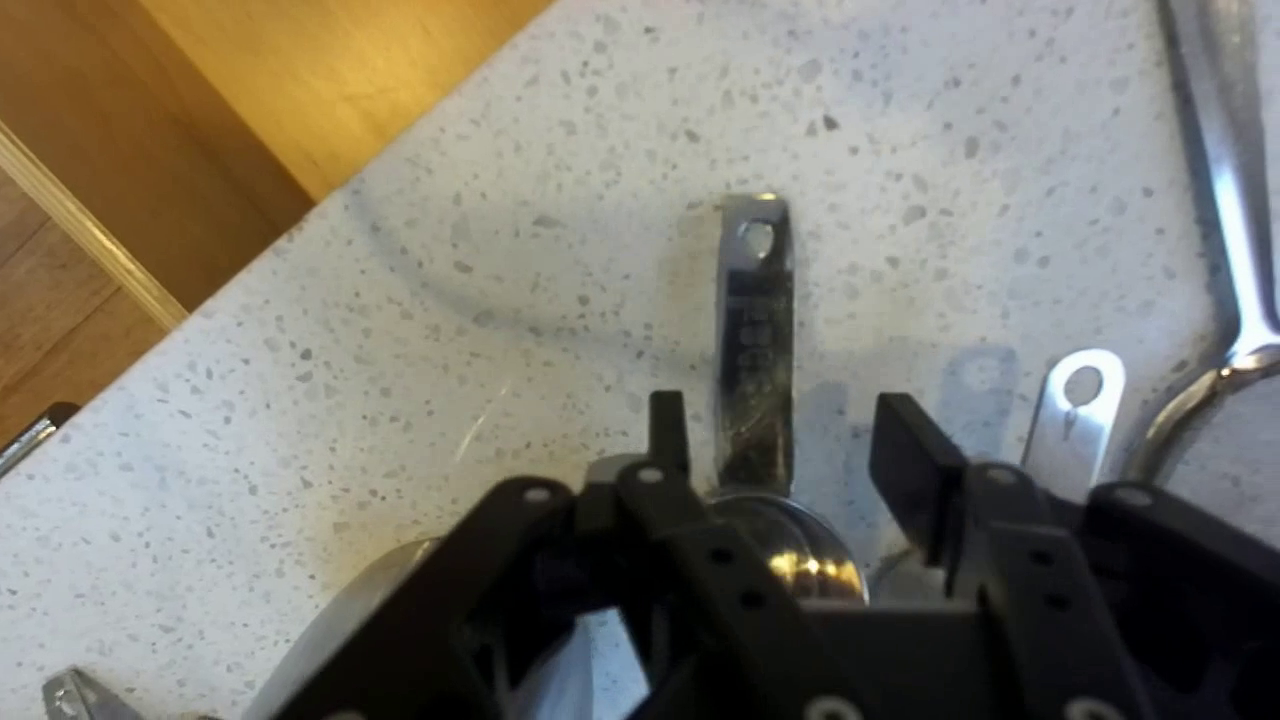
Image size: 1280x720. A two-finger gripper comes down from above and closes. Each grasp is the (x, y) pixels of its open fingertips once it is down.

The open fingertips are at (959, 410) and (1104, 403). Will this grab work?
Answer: Yes

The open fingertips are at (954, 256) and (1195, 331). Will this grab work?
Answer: No

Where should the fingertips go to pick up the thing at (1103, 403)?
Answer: [[965, 506], [1150, 261]]

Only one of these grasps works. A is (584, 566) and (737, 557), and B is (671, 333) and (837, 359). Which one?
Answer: B

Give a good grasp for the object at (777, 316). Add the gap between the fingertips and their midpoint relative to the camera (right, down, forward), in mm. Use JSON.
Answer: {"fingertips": [[666, 356], [836, 351]], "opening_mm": 42, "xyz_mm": [26, -2, 184]}

